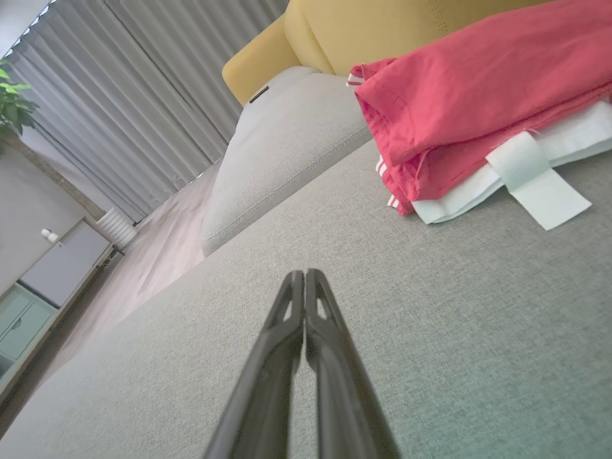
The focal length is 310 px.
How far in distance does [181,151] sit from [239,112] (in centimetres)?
82.8

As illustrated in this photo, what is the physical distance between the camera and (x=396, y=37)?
611 millimetres

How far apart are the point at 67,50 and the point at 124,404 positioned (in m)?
4.150

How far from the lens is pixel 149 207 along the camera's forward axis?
13.150 ft

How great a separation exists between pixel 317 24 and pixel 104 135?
3277 mm

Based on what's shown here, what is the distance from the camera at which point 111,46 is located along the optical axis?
3.205 metres

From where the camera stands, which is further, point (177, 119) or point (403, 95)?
point (177, 119)

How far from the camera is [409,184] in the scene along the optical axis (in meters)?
0.223

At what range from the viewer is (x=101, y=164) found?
3.711 meters

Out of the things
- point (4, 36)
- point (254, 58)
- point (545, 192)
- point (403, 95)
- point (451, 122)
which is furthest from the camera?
point (4, 36)

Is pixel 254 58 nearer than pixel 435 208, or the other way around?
pixel 435 208

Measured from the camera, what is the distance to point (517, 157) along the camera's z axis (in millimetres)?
187

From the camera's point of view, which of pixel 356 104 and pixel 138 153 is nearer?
pixel 356 104

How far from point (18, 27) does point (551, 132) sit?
450.6 centimetres

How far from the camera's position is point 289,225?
13.80 inches

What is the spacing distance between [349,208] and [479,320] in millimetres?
165

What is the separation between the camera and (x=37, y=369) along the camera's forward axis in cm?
196.8

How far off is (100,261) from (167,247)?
98.2 cm

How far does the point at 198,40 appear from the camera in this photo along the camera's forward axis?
10.771 feet

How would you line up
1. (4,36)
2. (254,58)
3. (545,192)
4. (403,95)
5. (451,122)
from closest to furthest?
(545,192) → (451,122) → (403,95) → (254,58) → (4,36)

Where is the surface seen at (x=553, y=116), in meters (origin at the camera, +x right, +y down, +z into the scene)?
(0.145, -0.066, 0.187)

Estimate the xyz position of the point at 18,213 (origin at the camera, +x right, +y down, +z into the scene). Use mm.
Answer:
(-2534, -148, 2671)

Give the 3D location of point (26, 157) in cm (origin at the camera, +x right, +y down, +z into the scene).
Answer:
(-258.6, -67.3, 284.5)
